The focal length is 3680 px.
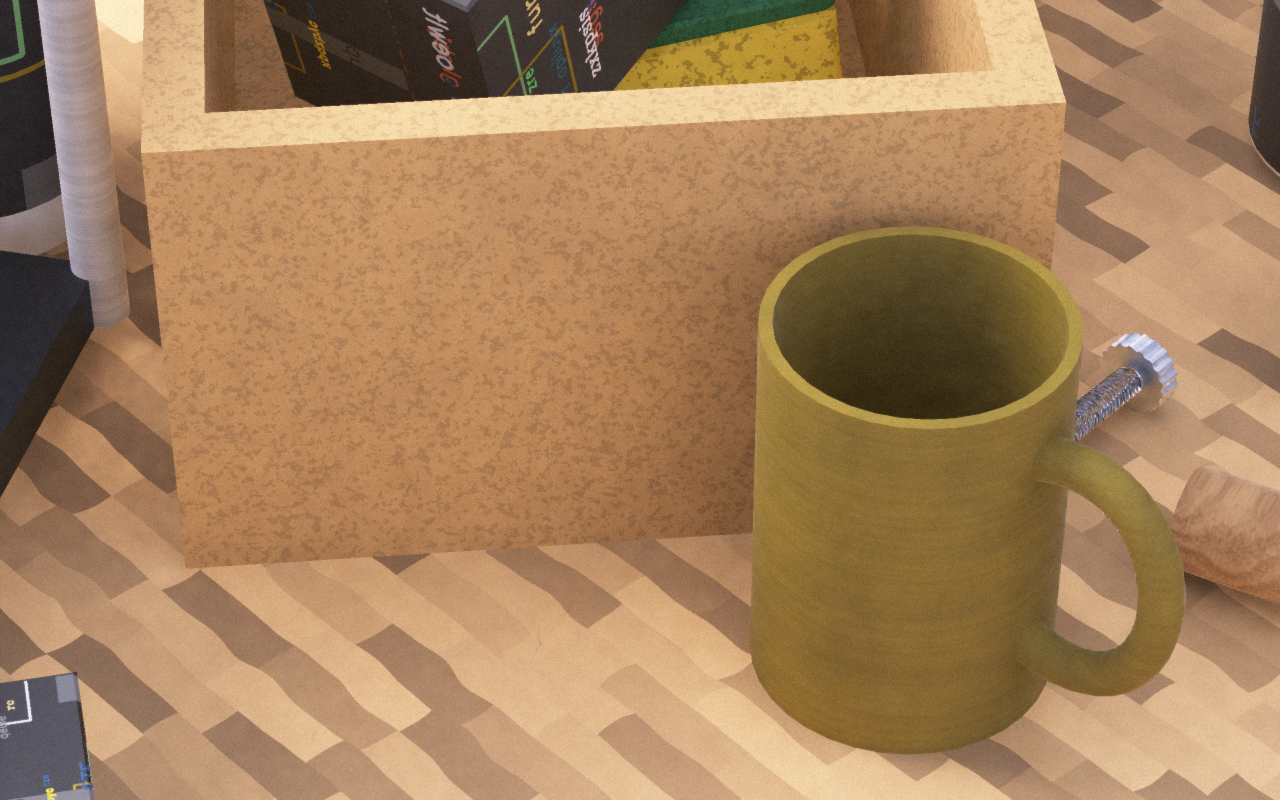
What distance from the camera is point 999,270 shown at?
31.61 inches

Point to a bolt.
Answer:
[1127,381]

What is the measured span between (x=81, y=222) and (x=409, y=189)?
0.468 feet

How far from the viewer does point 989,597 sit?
78.9 centimetres

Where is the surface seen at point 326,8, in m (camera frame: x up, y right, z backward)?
(0.092, -0.074, -0.864)

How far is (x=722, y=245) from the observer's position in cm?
81.5

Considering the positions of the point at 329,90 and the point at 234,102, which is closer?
the point at 329,90

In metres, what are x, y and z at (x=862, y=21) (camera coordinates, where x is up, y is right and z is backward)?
(0.104, 0.061, -1.013)

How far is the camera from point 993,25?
2.696 feet

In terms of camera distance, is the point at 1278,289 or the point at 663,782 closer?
the point at 663,782

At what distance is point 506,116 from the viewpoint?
79.5 centimetres

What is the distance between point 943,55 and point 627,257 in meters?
0.110

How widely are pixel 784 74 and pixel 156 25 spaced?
18.0 centimetres

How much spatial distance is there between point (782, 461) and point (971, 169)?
0.266 feet

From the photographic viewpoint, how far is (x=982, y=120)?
0.800 meters

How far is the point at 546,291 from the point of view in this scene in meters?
0.819

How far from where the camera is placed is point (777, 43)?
92.2cm

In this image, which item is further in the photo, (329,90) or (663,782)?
(329,90)
